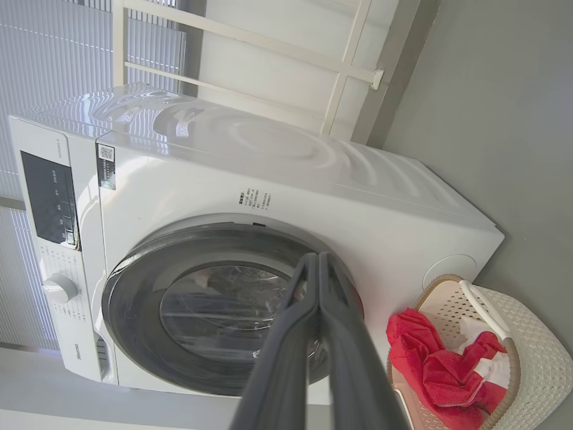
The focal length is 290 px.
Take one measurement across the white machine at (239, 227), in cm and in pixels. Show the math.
Physical size: about 76.4 cm
Edges: (40, 269), (447, 185)
Apparent size = sqrt((447 - 40)^2 + (269 - 185)^2) = 416 px
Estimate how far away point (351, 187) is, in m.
0.462
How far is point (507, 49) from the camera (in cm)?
60.4
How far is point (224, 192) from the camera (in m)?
0.406
